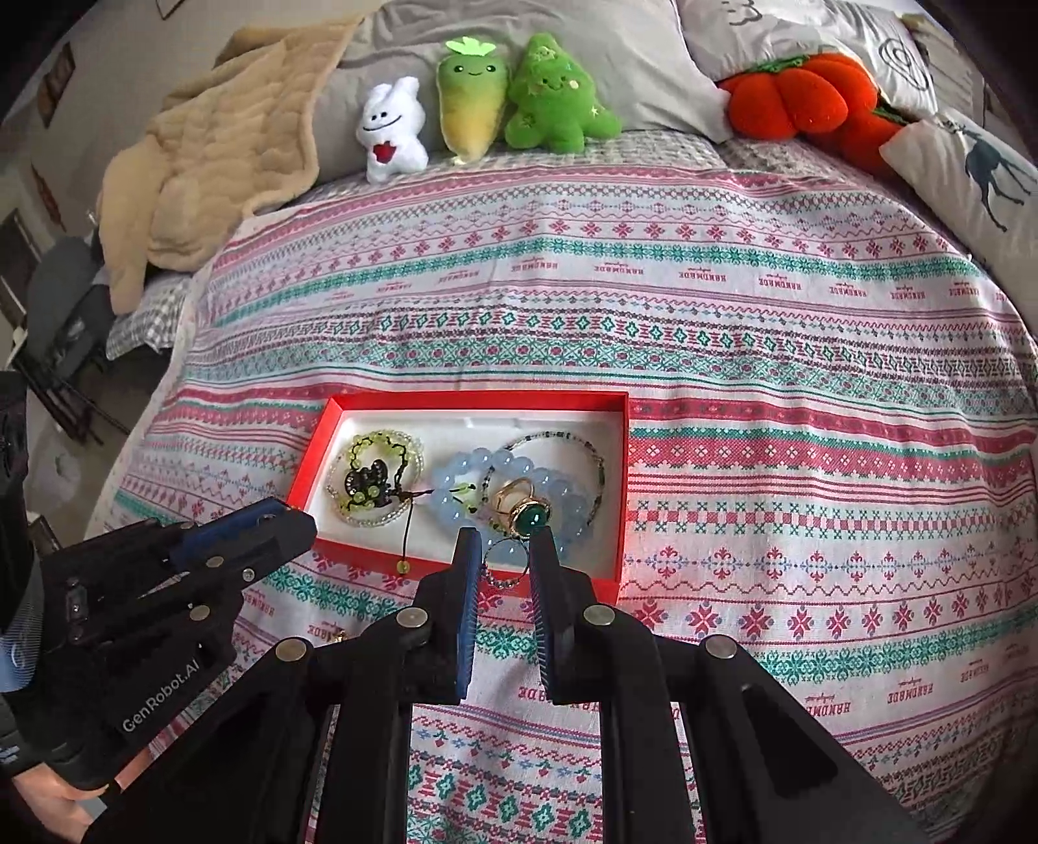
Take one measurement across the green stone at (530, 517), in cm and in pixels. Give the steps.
True span ≈ 1.8 cm
Endpoints: (514, 530), (546, 506)
Apparent span = √((546 - 514)² + (530 - 506)²) = 40 px
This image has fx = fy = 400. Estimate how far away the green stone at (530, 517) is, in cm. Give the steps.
Depth = focal length · true span / apparent span = 400 · 1.8 / 40 = 18.0 cm
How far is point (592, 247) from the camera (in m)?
0.321
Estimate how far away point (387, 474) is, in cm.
20.2
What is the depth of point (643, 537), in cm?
20.4
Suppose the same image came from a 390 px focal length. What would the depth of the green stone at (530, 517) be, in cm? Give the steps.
Depth = focal length · true span / apparent span = 390 · 1.8 / 40 = 17.6 cm
